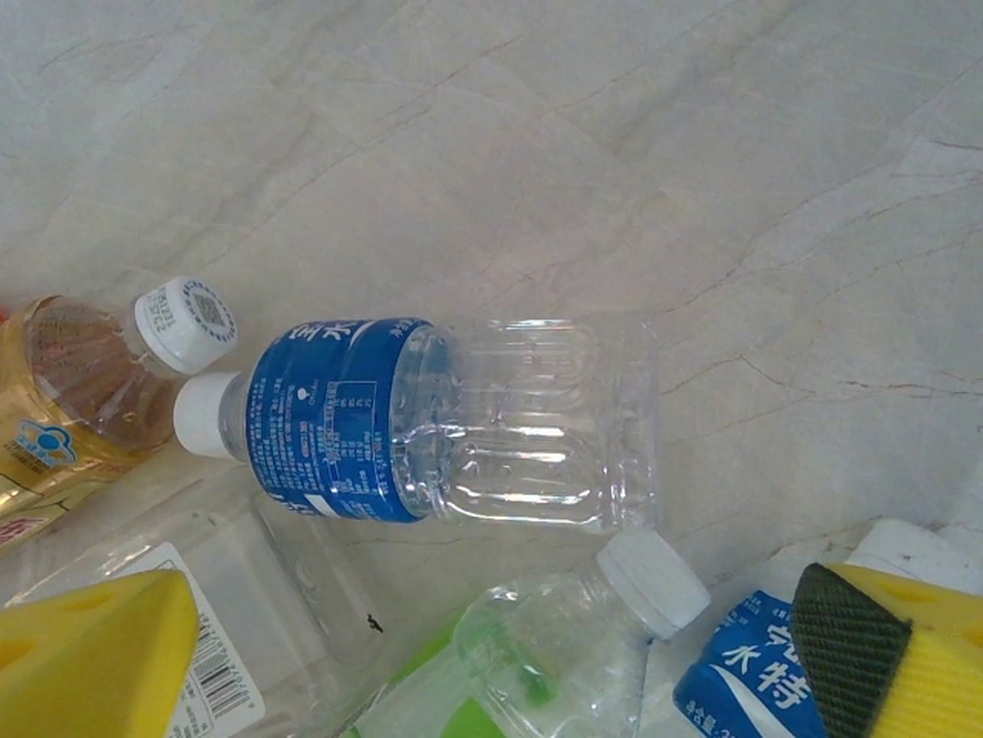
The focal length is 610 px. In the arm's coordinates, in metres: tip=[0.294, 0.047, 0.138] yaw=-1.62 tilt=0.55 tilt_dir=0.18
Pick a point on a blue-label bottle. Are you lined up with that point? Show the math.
Blue-label bottle: at (447, 423)
Spot straight below the gripper: (528, 522)
Error right in the image ≈ -0.022 m
Error up in the image ≈ 0.026 m
Image right, in the arm's axes = (cos(yaw), sin(yaw)) = (cos(-1.62), sin(-1.62)) = (-0.049, -0.999)
Image up, in the arm's axes = (-sin(yaw), cos(yaw)) = (0.999, -0.049)
Move = error right * image right + error up * image up = -0.022 * (-0.049, -0.999) + 0.026 * (0.999, -0.049) = (0.027, 0.021) m
Goal = tip + move = (0.294, 0.047) + (0.027, 0.021) = (0.321, 0.068) m
Distance to move = sqrt(0.027^2 + 0.021^2) = 0.034 m
Lined up (within 0.02 m)? 0.034 >= 0.02, so no
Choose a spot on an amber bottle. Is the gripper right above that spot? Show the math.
Amber bottle: at (77, 386)
Spot straight below the gripper: (528, 522)
Error right in the image ≈ -0.143 m
Error up in the image ≈ 0.039 m
Image right, in the arm's axes = (cos(yaw), sin(yaw)) = (cos(-1.62), sin(-1.62)) = (-0.049, -0.999)
Image up, in the arm's axes = (-sin(yaw), cos(yaw)) = (0.999, -0.049)
Move = error right * image right + error up * image up = -0.143 * (-0.049, -0.999) + 0.039 * (0.999, -0.049) = (0.046, 0.141) m
Goal = tip + move = (0.294, 0.047) + (0.046, 0.141) = (0.340, 0.188) m
Distance to move = sqrt(0.046^2 + 0.141^2) = 0.148 m
Lined up (within 0.02 m)? 0.148 >= 0.02, so no
